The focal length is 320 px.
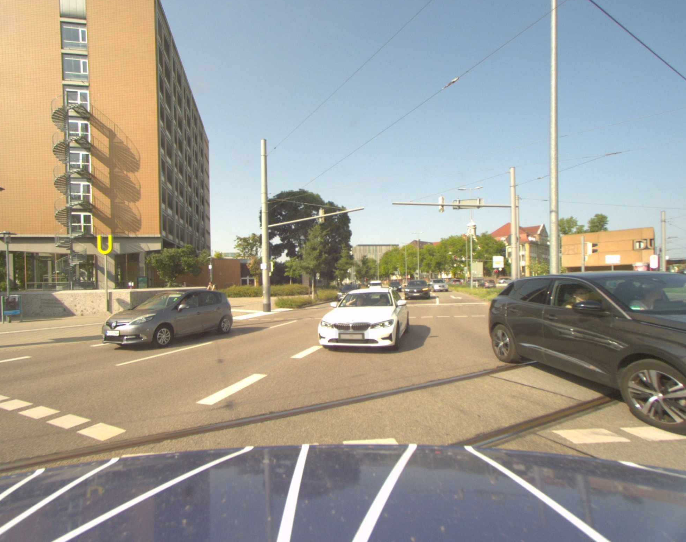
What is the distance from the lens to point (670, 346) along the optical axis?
3.45m

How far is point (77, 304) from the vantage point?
1570cm

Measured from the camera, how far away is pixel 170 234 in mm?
41751

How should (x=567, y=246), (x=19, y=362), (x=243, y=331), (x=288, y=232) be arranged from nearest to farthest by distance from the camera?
(x=19, y=362) → (x=243, y=331) → (x=567, y=246) → (x=288, y=232)

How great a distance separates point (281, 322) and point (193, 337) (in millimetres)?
5846

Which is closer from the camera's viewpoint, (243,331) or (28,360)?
(28,360)

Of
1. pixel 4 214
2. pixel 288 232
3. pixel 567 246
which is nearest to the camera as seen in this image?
pixel 4 214

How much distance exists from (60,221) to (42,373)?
121 ft

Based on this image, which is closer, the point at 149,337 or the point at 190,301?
the point at 149,337

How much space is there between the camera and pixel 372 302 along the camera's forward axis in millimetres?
11100

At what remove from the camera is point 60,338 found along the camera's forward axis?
10.3 metres

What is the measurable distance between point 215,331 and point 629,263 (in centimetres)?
5584

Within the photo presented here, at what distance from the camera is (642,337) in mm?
3603

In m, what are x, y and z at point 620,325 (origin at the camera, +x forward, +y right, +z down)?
(4.01, 3.13, 0.64)

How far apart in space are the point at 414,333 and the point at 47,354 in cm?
1125

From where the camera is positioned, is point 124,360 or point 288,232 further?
point 288,232

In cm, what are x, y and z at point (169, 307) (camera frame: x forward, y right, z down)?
(1018, -598, 125)

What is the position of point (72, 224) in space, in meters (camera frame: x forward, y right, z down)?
(33.92, -31.71, -5.44)

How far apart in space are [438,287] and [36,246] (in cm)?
4903

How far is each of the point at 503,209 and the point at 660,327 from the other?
15162mm

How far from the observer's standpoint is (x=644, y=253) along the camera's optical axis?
46.2 meters

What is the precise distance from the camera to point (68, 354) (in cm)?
809

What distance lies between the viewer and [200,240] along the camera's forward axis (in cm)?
6308
